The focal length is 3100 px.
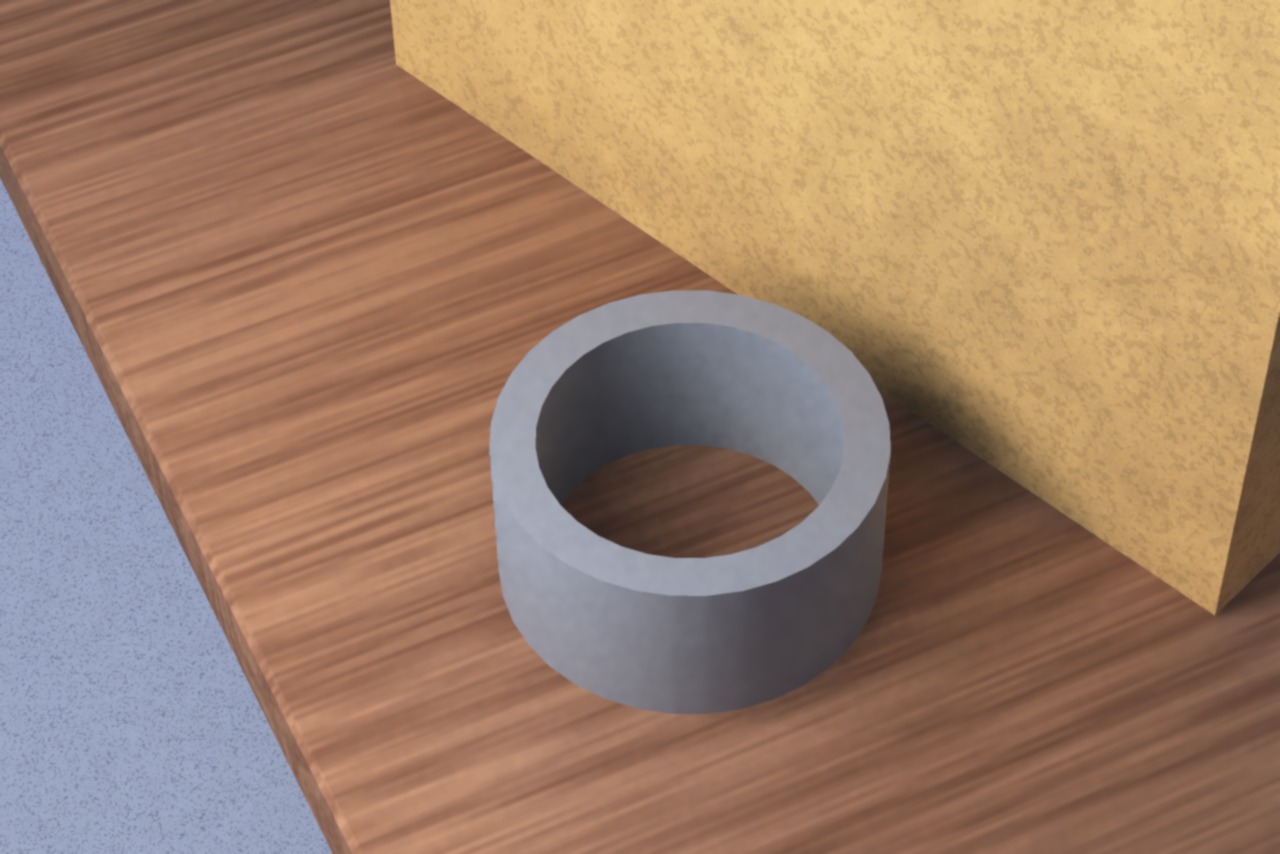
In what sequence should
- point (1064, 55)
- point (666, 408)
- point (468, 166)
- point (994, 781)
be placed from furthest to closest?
point (468, 166)
point (666, 408)
point (994, 781)
point (1064, 55)

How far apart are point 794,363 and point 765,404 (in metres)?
0.023

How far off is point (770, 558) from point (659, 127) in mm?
153

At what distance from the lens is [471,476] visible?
817mm

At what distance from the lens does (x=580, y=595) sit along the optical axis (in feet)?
2.436

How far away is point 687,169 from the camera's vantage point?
2.754 ft

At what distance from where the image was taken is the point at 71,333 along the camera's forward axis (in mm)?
1669

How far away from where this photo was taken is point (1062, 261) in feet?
2.442

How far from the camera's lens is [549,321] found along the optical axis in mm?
852

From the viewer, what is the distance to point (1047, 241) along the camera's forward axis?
74.4 centimetres

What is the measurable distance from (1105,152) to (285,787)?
849 millimetres

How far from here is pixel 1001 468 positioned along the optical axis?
2.673ft

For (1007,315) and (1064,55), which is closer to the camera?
(1064,55)

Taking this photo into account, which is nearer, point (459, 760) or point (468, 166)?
point (459, 760)

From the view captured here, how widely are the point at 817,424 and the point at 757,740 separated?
0.274ft

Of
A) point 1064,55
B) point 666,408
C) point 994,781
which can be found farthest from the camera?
point 666,408

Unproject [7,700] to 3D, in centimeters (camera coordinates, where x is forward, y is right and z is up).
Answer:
(151.2, -30.8, -13.3)

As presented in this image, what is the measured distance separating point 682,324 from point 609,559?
0.078 metres

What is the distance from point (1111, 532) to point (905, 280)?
83 millimetres

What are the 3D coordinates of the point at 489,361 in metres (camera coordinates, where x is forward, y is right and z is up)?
(0.843, -0.041, 0.018)

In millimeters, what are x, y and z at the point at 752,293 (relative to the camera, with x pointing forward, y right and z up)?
(852, 31, 37)

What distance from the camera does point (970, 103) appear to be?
2.410 feet

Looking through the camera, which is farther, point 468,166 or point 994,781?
point 468,166
